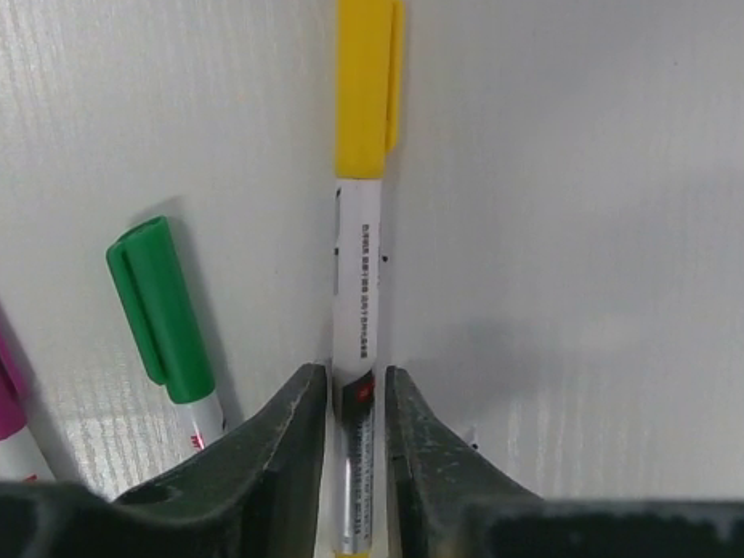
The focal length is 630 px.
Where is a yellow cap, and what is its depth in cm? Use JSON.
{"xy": [371, 12], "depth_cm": 12.7}
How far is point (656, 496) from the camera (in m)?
0.170
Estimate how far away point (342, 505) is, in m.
0.154
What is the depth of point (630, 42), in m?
0.140
